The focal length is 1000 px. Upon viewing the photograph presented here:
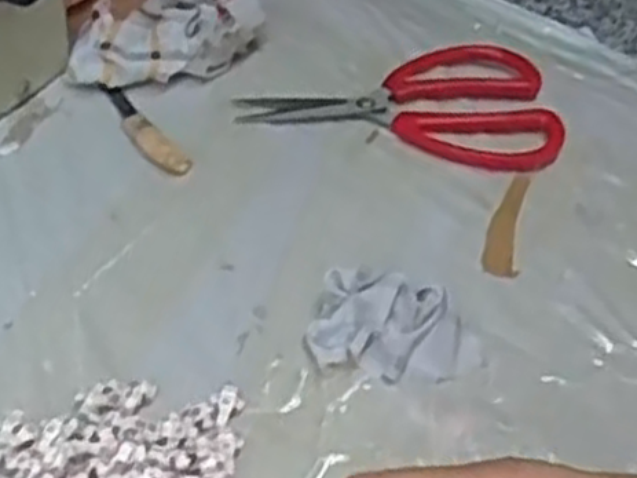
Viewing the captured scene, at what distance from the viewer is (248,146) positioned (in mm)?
502

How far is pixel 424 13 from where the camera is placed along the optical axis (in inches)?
24.79

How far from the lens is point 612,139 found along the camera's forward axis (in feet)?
1.75

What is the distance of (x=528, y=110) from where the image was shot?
1.763ft

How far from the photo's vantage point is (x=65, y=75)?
526 mm

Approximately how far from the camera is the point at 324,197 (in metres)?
0.48

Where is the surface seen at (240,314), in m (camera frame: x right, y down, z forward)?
(-0.033, 0.032, 0.423)

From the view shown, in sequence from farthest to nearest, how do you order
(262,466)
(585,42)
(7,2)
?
(585,42) > (7,2) > (262,466)

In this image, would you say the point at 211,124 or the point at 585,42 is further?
the point at 585,42

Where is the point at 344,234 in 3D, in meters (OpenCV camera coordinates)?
(0.012, -0.002, 0.462)

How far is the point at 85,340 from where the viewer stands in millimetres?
406

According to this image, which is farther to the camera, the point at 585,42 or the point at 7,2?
the point at 585,42

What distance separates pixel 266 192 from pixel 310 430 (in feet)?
0.46

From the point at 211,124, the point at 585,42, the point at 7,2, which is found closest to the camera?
the point at 7,2

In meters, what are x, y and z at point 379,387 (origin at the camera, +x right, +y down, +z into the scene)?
(0.024, 0.059, 0.399)

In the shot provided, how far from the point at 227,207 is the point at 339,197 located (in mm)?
54

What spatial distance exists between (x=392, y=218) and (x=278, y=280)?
68 mm

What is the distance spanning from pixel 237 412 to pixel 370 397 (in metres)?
0.05

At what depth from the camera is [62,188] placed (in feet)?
1.56

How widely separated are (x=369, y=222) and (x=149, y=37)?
16.1 centimetres

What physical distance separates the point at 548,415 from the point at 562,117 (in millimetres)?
193

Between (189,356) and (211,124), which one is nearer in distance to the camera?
(189,356)

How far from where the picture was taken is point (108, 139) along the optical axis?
50.3 cm
